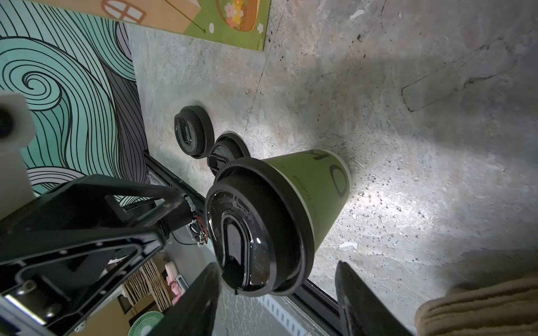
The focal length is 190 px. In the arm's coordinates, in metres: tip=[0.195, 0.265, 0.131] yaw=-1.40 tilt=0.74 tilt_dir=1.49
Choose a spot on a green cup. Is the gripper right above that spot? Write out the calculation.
Green cup: pixel (275, 201)
Where the gripper would land: (279, 268)
Gap right in the picture ≈ -0.009 m
Gap up in the picture ≈ 0.029 m
Picture right, in the arm's axes = (cos(yaw), sin(yaw)) = (cos(-1.40), sin(-1.40)) = (0.170, -0.985)
Picture up, in the arm's axes = (-sin(yaw), cos(yaw)) = (0.985, 0.170)
Move = gap right · picture right + gap up · picture up = -0.009 · (0.170, -0.985) + 0.029 · (0.985, 0.170) = (0.027, 0.014) m
Target = tip + move = (0.195, 0.265) + (0.027, 0.014) = (0.222, 0.279) m
Distance to move = √(0.027² + 0.014²) = 0.030 m
Lined up (within 0.02 m)? 0.030 ≥ 0.02, so no
